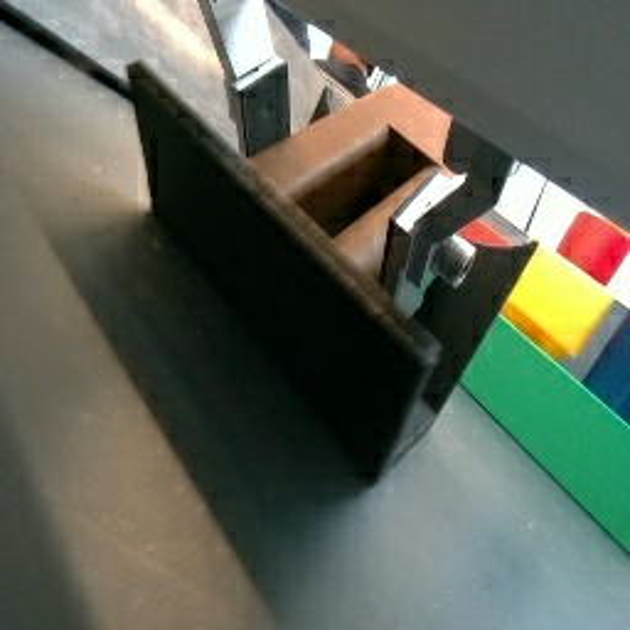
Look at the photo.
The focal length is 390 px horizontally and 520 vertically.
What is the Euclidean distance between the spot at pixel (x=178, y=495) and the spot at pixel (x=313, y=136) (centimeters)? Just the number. 12.2
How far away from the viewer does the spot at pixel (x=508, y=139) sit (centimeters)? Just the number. 6.4
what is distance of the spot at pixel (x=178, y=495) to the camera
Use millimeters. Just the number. 67
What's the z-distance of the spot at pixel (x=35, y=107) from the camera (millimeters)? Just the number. 163
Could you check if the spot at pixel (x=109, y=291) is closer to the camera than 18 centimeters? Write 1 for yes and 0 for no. 1
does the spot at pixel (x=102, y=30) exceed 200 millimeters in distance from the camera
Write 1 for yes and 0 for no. 1
